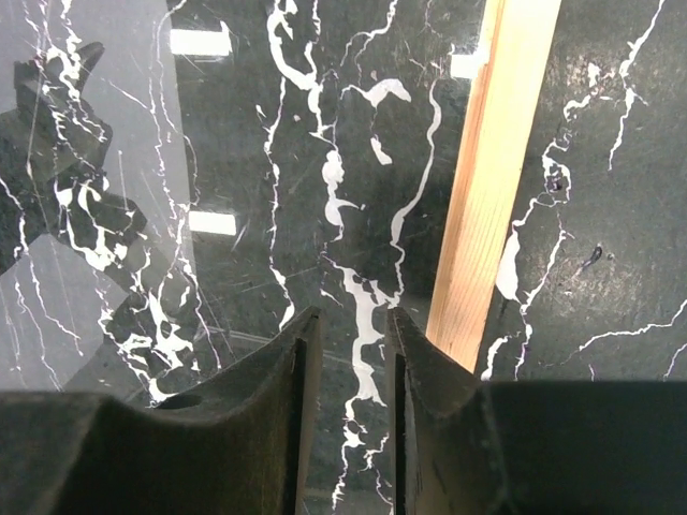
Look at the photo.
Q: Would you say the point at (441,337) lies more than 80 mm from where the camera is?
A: Yep
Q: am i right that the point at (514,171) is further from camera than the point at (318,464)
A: Nope
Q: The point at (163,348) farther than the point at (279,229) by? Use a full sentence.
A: Behind the point at (279,229), at a greater camera distance, sits the point at (163,348), by 40 mm.
